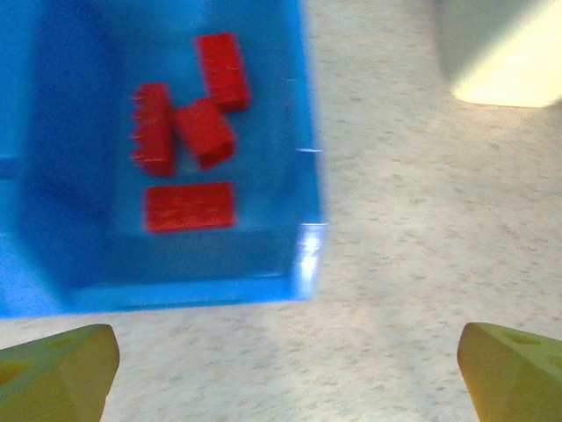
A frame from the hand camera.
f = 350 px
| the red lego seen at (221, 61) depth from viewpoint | 27.9 cm |
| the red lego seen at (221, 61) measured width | 3.3 cm |
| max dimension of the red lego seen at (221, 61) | 6.5 cm |
